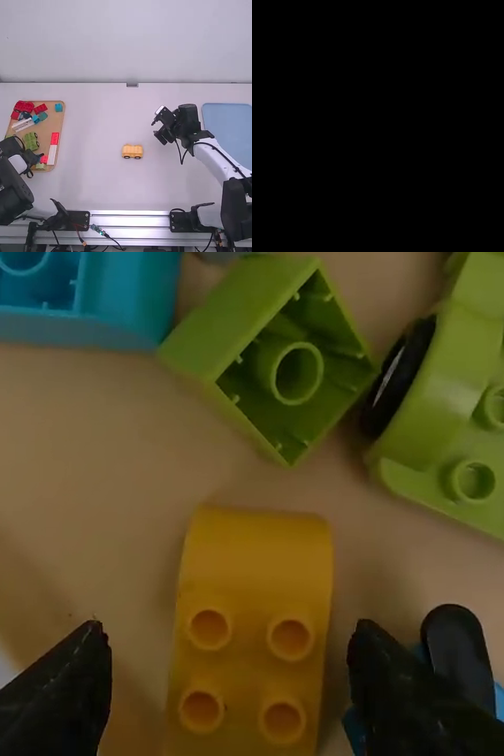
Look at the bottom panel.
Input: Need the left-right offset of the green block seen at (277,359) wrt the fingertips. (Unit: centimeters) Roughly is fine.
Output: right by 1 centimeter
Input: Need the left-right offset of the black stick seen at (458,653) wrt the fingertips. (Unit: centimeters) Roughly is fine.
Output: right by 4 centimeters
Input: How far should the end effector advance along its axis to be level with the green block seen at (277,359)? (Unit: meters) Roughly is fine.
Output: 0.02 meters
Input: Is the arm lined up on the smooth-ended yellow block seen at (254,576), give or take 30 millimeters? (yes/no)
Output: yes
